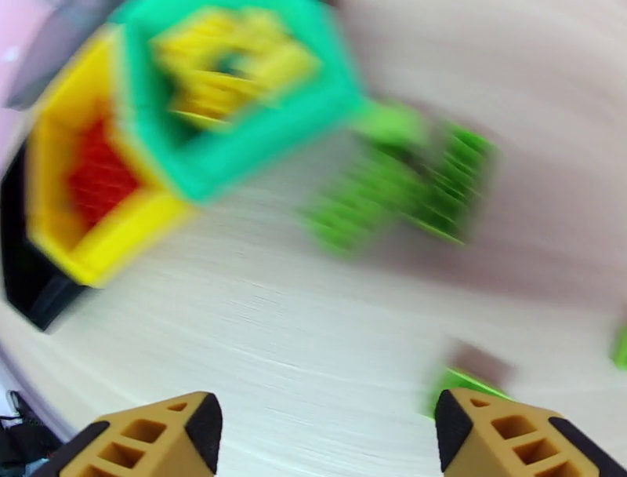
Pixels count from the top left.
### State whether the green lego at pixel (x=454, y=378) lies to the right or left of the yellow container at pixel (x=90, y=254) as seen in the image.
Right.

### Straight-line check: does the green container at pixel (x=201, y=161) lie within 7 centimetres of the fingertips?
No.

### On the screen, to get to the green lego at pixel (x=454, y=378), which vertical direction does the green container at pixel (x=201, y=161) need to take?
Down.

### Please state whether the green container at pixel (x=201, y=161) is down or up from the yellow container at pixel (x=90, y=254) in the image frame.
Up.

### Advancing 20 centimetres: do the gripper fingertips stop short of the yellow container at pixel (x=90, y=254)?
No.

